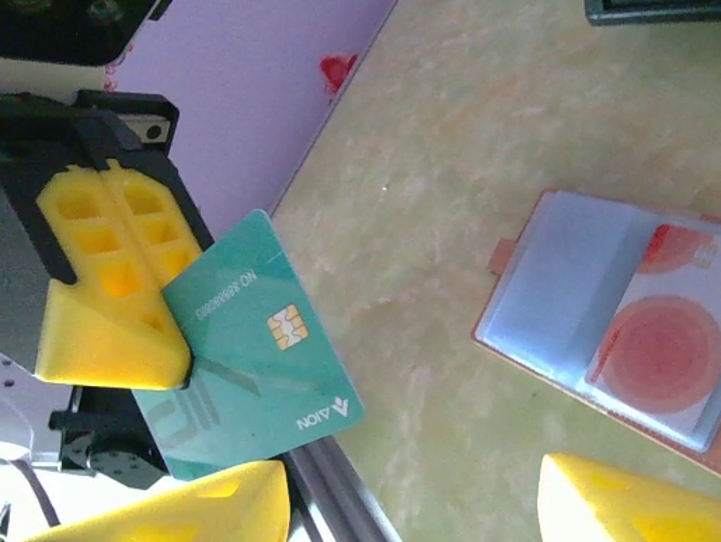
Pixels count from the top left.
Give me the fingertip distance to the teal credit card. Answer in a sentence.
I estimate 54 mm.

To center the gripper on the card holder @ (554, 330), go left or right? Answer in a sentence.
For the card holder @ (554, 330), it's right.

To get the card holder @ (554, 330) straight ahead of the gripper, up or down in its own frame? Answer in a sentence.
You'd move down.

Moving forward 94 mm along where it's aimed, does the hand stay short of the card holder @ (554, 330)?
Yes

